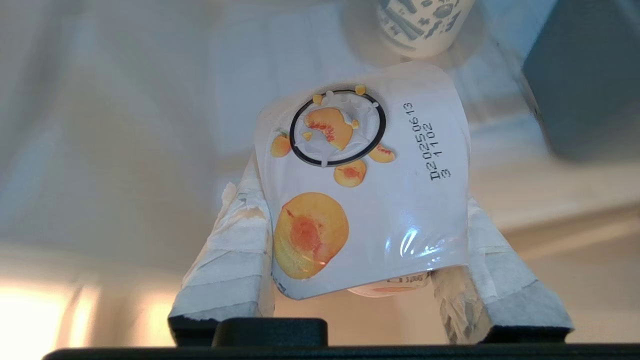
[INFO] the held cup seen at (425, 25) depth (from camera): 181 mm
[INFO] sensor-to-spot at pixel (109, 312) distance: 222 mm
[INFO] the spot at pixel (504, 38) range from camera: 214 mm
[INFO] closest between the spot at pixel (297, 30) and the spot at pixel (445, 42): the spot at pixel (445, 42)
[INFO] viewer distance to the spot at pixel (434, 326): 207 mm
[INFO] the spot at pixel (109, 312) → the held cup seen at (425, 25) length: 275 mm
